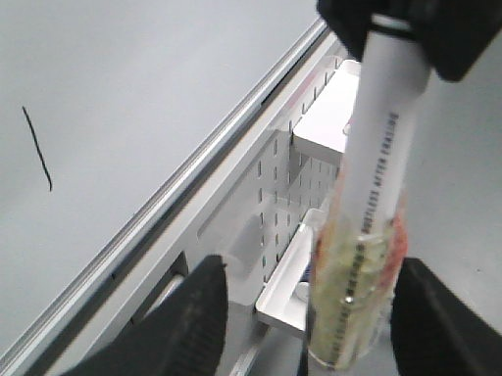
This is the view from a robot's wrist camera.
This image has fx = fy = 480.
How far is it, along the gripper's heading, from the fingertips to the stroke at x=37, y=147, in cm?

About 12 cm along the axis.

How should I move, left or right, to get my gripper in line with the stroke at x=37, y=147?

Left.

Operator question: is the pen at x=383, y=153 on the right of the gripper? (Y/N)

Y

